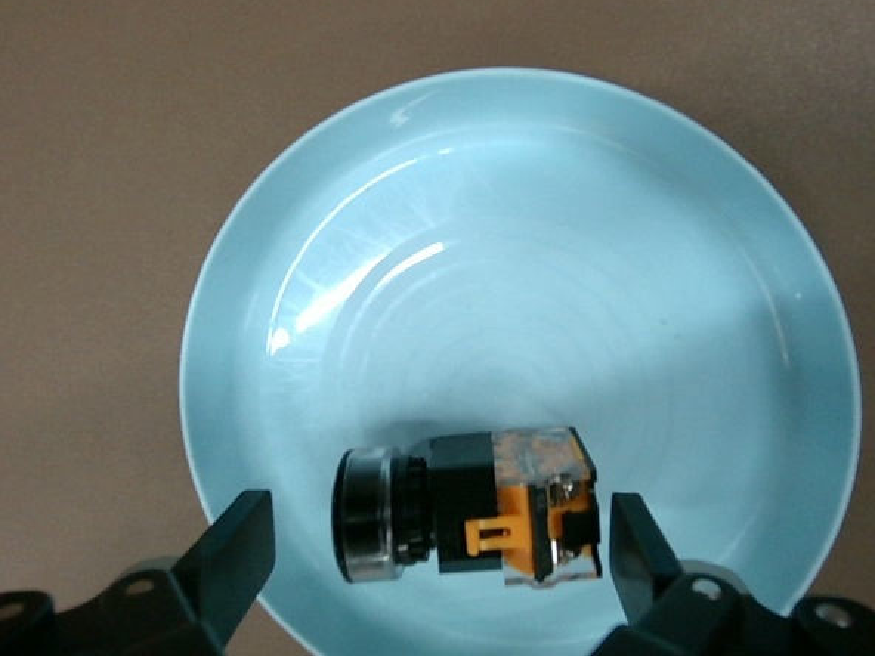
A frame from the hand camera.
what is distance of the blue plate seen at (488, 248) to the camera
Options: 16.7 centimeters | 33.6 centimeters
-> 16.7 centimeters
In the tool frame, what's the up-or-down component of the offset to the blue plate from the tool axis?
Options: 7.9 centimeters up | 7.9 centimeters down
-> 7.9 centimeters up
How far is the blue plate laterally from where the fingertips are, in centimetres?
-> 1.3 centimeters to the right
